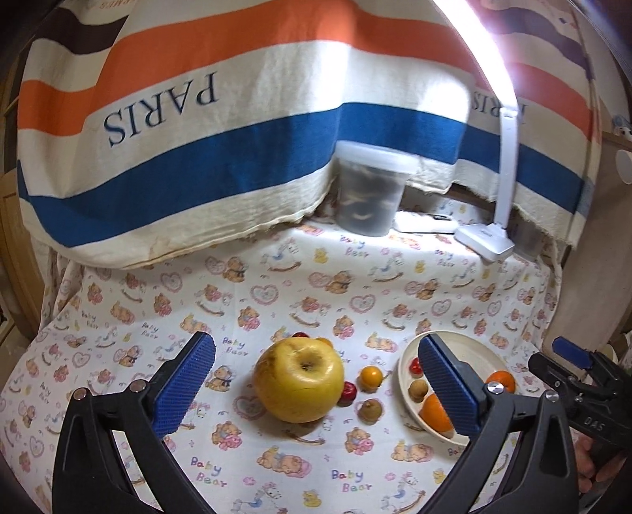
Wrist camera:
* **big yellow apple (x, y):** [298, 378]
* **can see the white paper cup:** Nope
